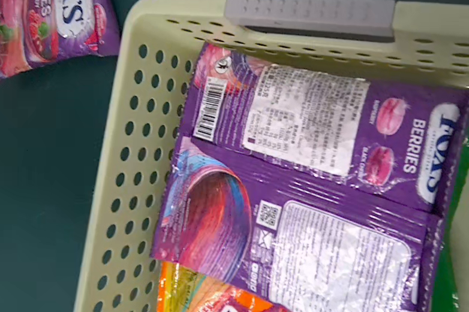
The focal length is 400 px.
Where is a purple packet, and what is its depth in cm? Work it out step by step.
Pixel: (300, 199)
Edge pixels: (165, 190), (442, 240)
Apparent size = √((442 − 165)² + (240 − 190)²) = 281 px
True size ≈ 14.7 cm
Depth = focal length × true size / apparent size = 400 × 14.7 / 281 = 20.9 cm
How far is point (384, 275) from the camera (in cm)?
19.0
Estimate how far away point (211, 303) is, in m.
0.256
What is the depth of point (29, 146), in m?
0.396
